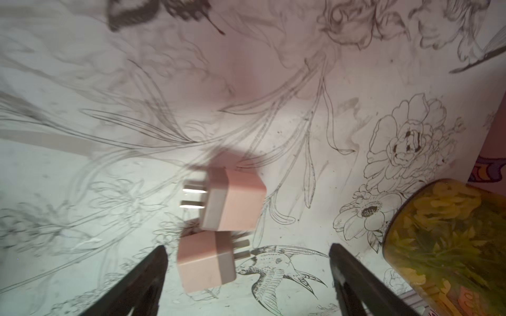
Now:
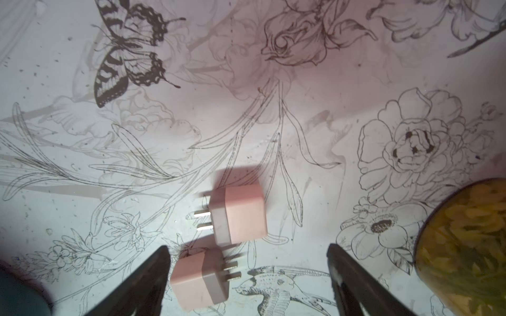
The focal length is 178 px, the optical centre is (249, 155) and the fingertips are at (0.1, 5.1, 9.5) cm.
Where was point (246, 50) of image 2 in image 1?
[303, 12]
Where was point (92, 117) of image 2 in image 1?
[98, 42]
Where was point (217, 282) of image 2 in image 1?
[230, 262]
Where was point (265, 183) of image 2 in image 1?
[288, 161]
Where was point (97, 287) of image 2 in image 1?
[64, 272]
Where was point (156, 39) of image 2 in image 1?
out of view
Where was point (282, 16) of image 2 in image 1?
out of view
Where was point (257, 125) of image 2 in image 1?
[294, 99]
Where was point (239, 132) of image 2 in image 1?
[276, 103]
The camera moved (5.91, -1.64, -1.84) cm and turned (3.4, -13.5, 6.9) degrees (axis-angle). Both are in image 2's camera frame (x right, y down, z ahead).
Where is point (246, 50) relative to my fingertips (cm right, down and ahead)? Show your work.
In image 1: (303, 12)
Lens distortion: small
With the camera's turn undone = (303, 12) rotated by (-3.4, 13.5, -6.9) degrees = (330, 8)
Disparity in x = 330 - 246 = 84 px
Pixels from centre = 330 - 249 = 81 px
Depth = (focal length · move right - pixels from centre · move ahead) / disparity = (178 · 5.91 - 81 · (-1.84)) / 84 = (1051.98 - (-149.04)) / 84 = 1201.02 / 84 = 14.3 cm
Right of the camera ≈ -0.2 cm
Down from the camera ≈ -7.9 cm
From the fingertips = (right, down, depth) - fingertips = (-0.2, -7.9, 14.3) - (0.1, 5.1, 9.5) = (-0.3, -13.0, 4.8) cm
Would closing now pinch that exact spot? no
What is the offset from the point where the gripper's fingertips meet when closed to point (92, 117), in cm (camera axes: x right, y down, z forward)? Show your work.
In image 1: (98, 42)
Lens distortion: small
With the camera's turn undone = (98, 42) rotated by (-3.4, 13.5, -6.9) degrees = (153, 85)
Disparity in x = 153 - 92 = 61 px
Pixels from centre = 153 - 249 = -96 px
Depth = (focal length · move right - pixels from centre · move ahead) / disparity = (178 · 5.91 - (-96) · (-1.84)) / 61 = (1051.98 - 176.64) / 61 = 875.34 / 61 = 14.3 cm
Right of the camera ≈ -12.6 cm
Down from the camera ≈ -2.9 cm
From the fingertips = (right, down, depth) - fingertips = (-12.6, -2.9, 14.3) - (0.1, 5.1, 9.5) = (-12.7, -8.0, 4.8) cm
Would closing now pinch that exact spot? no
